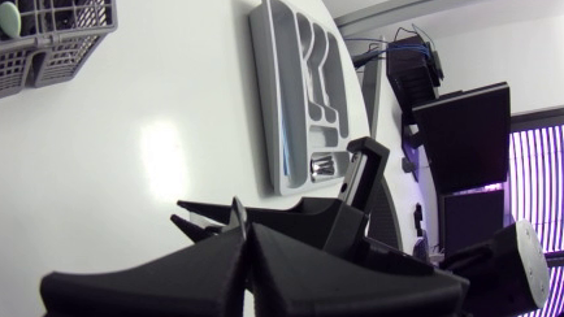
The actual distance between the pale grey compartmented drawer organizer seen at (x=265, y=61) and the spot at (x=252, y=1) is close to 15.9 cm.
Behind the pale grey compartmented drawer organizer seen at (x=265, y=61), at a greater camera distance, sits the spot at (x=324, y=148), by 10.4 cm.
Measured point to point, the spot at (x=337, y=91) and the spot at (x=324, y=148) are 18.1 cm apart.
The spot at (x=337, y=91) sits 67.9 cm from the camera.
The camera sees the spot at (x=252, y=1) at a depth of 52.1 cm.
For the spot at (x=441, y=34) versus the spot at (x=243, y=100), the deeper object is the spot at (x=441, y=34).
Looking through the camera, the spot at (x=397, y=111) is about 131.6 cm away.
